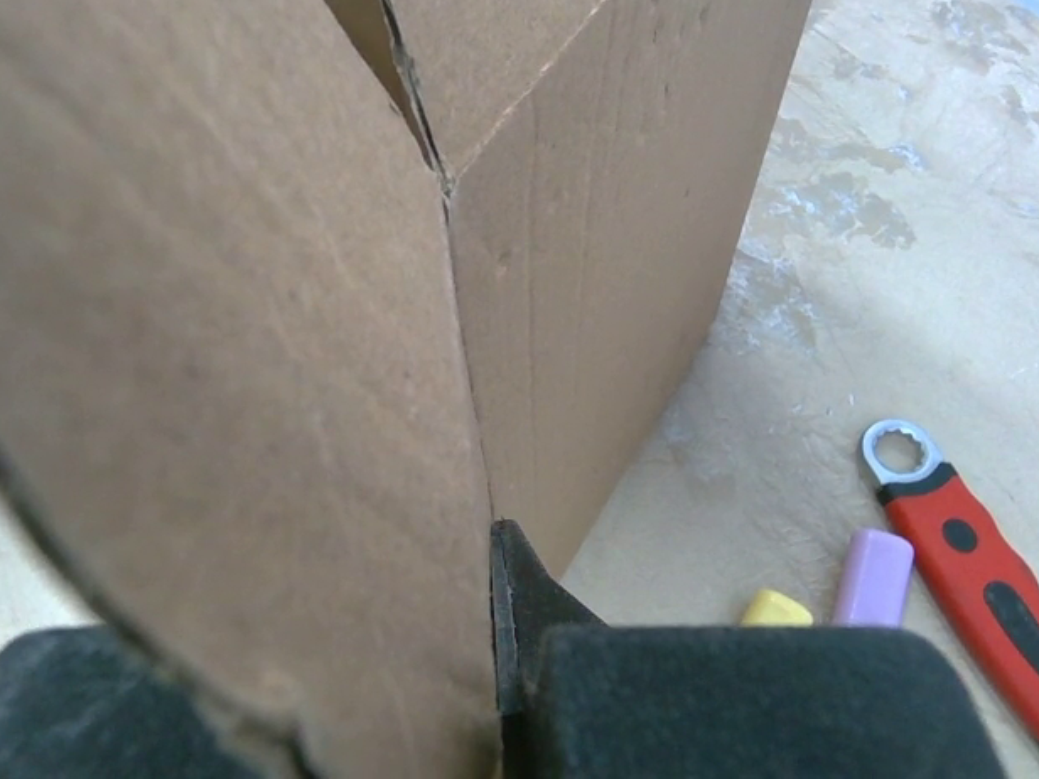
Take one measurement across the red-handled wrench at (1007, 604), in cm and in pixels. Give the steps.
Physical span ≈ 3.5 cm
Endpoints: (960, 635), (1037, 586)
Apparent span = √((1037 − 960)² + (635 − 586)²) = 91 px
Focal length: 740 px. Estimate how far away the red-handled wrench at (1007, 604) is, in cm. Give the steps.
Distance = focal length × physical span / apparent span = 740 × 3.5 / 91 = 28.5 cm
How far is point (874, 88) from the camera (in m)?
0.42
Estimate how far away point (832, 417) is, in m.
0.34
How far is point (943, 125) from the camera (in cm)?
40.7
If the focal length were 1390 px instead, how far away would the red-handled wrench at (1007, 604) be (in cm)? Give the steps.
Distance = focal length × physical span / apparent span = 1390 × 3.5 / 91 = 53.5 cm
